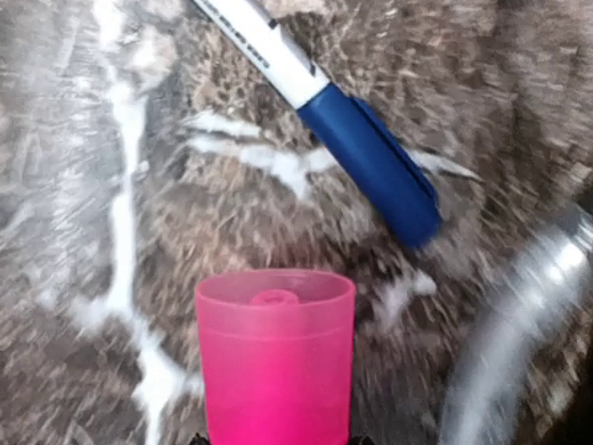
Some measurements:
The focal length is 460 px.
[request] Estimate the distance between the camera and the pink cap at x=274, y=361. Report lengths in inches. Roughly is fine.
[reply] 3
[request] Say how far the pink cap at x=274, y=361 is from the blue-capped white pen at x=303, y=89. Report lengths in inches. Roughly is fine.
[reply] 2
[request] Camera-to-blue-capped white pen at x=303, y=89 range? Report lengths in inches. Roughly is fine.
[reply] 4
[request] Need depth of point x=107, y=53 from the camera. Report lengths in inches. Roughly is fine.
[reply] 4
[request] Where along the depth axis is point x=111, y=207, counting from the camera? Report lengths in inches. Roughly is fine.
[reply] 4
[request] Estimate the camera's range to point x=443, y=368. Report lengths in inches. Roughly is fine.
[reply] 5
